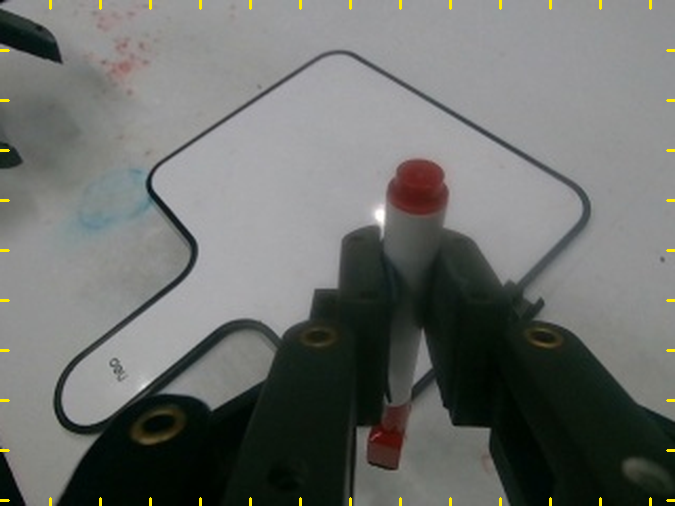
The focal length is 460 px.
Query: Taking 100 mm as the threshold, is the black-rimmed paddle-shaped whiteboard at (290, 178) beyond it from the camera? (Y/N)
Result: Y
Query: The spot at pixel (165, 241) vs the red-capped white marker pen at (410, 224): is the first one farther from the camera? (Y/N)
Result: Y
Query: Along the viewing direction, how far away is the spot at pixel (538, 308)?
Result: 197 mm
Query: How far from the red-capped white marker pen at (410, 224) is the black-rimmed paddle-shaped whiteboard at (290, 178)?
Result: 182 mm
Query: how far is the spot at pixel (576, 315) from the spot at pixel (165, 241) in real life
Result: 211 mm
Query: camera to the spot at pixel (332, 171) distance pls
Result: 257 mm
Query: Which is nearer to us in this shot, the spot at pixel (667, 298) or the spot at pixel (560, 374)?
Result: The spot at pixel (560, 374)
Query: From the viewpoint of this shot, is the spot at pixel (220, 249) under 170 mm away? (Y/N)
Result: N
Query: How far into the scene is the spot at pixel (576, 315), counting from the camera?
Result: 194 mm
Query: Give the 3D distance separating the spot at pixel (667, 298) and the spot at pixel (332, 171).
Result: 174 mm
